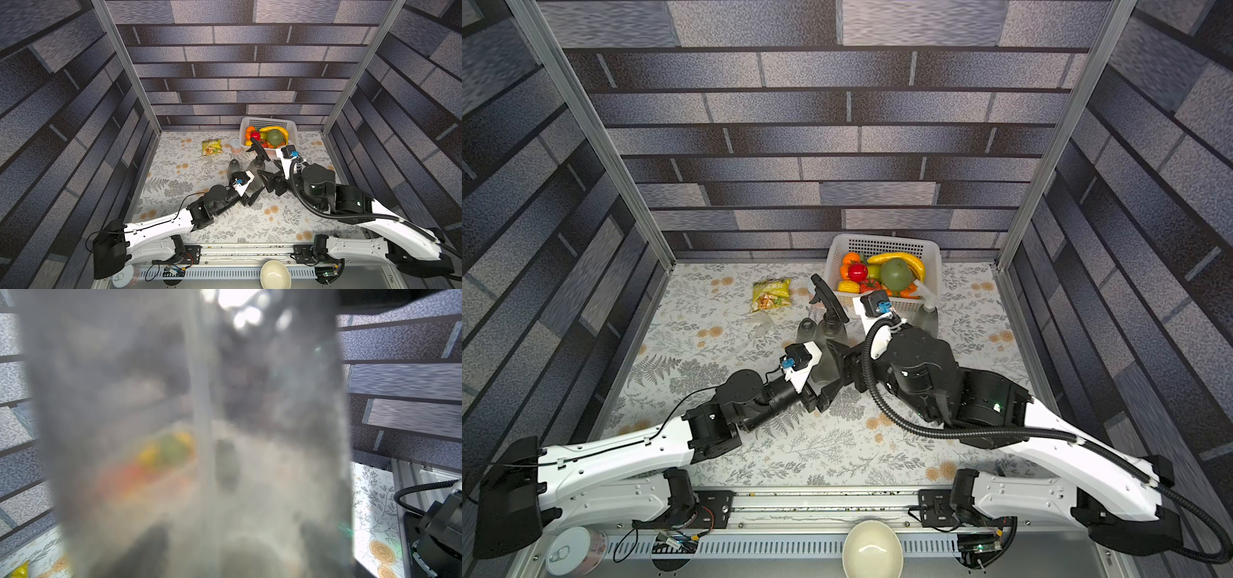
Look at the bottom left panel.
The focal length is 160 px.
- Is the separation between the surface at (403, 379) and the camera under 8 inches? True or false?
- false
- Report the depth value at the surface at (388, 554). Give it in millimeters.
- 308 millimeters
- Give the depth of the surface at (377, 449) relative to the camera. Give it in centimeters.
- 54.2 centimeters
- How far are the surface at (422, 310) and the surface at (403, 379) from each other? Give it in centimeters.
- 14.8 centimeters
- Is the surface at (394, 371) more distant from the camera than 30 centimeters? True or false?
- true
